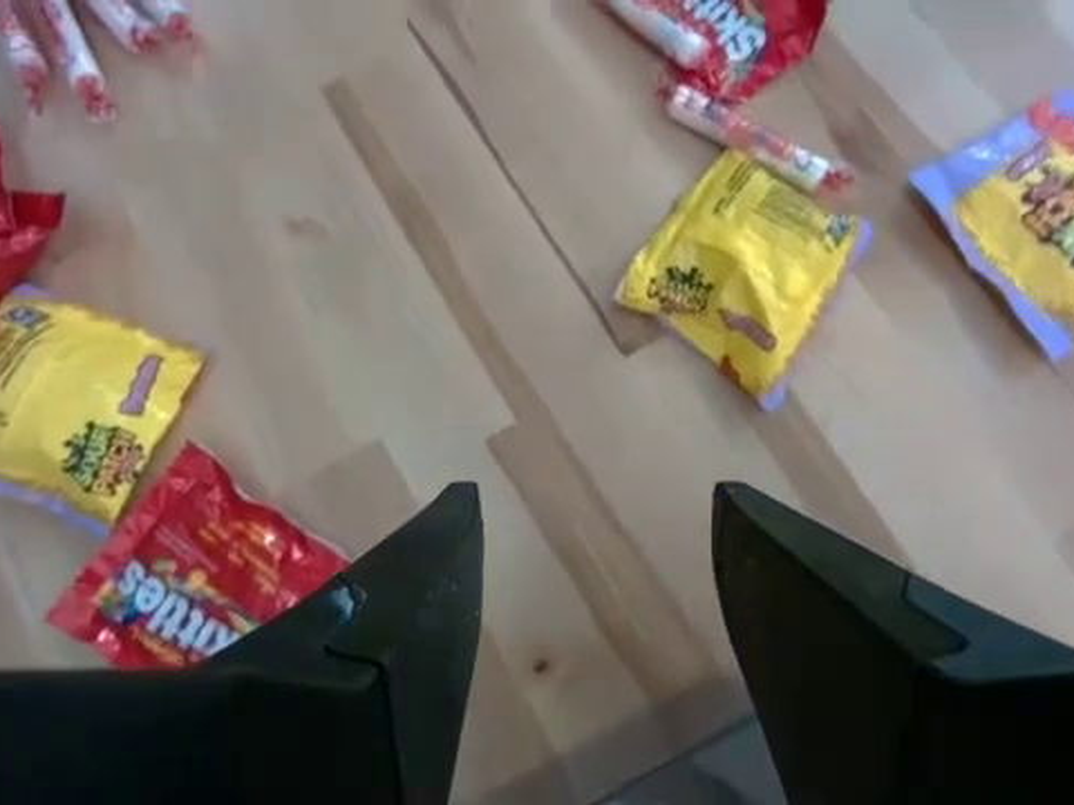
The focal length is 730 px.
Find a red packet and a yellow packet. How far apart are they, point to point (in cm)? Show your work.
Red packet: at (182, 557), depth ≈ 23.8 cm
Yellow packet: at (743, 267), depth ≈ 24.3 cm
Offset in the image plane ≈ 20.9 cm
Depth offset = 24.3 - 23.8 = 0.5 cm
Total distance = √(offset in the image plane² + depth offset²) = √(20.9² + 0.5²) = 20.9 cm
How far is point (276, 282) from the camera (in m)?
0.267
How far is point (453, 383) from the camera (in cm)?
25.7
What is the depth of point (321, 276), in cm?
26.8
